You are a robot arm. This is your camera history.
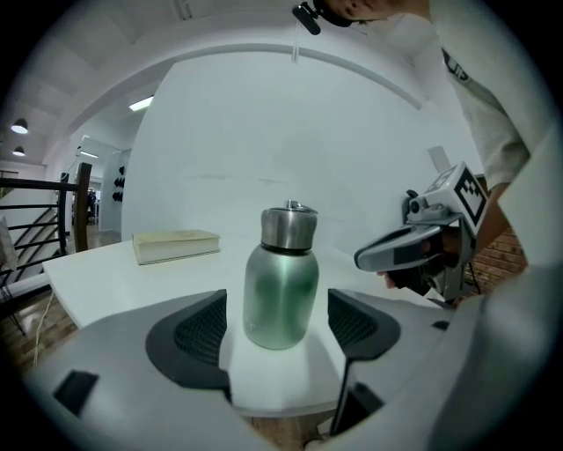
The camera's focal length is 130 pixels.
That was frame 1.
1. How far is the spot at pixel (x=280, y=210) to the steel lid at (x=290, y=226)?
1.6 cm
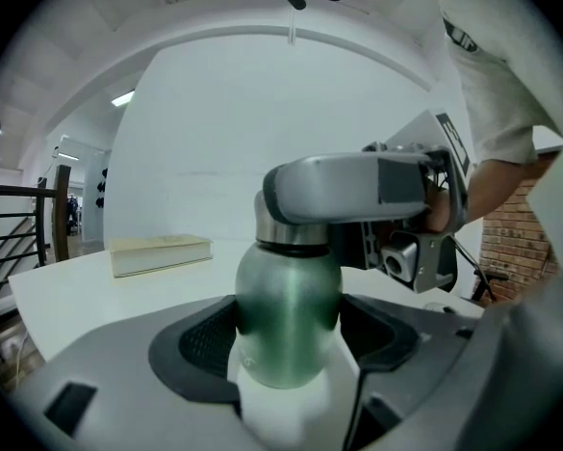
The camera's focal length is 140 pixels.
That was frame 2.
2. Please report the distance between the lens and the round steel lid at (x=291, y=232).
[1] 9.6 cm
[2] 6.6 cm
[2]
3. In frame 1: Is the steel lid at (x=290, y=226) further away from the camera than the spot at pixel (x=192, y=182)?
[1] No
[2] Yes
[1]
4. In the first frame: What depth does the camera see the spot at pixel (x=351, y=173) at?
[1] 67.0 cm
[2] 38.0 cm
[1]
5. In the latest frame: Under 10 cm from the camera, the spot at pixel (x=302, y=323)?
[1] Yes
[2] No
[1]
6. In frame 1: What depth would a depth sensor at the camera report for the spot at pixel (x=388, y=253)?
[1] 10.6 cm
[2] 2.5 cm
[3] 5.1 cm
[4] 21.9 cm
[1]
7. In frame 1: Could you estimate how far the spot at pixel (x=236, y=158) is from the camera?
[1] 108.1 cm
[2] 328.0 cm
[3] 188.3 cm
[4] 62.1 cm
[4]
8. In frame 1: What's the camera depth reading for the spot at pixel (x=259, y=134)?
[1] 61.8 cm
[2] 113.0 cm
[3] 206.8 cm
[1]
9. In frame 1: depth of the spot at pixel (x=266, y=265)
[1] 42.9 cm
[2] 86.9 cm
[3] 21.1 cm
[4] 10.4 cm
[4]
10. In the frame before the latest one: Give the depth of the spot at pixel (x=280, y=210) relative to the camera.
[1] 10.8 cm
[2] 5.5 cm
[1]
